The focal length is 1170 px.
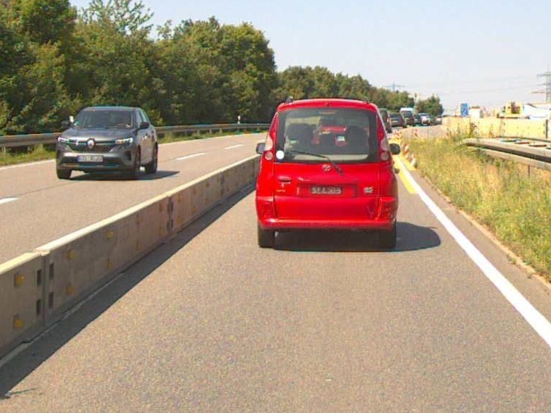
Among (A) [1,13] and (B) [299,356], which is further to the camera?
(A) [1,13]

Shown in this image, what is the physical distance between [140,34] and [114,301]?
184 ft

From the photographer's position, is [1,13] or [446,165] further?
[1,13]

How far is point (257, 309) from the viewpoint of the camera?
9297mm

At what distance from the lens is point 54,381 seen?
690 cm

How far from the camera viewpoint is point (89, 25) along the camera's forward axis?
65.7m

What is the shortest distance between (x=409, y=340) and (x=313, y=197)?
16.2 feet

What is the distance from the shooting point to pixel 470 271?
11379mm

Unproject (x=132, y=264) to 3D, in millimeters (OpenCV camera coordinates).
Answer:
(-1405, 535, 11700)

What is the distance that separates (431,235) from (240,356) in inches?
298

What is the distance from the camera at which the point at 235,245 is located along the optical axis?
1374 cm

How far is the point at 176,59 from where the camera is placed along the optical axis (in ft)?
258

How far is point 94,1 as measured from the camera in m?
63.2

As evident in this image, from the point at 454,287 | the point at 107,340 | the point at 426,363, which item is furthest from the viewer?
the point at 454,287

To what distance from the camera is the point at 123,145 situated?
2759cm

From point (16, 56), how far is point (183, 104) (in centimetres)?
3265

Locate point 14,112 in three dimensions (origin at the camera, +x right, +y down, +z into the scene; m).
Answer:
(-10.07, -3.47, 45.61)

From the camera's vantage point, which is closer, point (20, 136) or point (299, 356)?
point (299, 356)

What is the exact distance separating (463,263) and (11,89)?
1355 inches

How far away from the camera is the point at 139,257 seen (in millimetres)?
12131

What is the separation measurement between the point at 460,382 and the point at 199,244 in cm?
723

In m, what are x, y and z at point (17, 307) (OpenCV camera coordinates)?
(-1.64, 0.61, 7.64)

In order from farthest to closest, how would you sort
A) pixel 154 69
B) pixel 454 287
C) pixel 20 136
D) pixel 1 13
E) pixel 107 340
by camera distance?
pixel 154 69 → pixel 1 13 → pixel 20 136 → pixel 454 287 → pixel 107 340
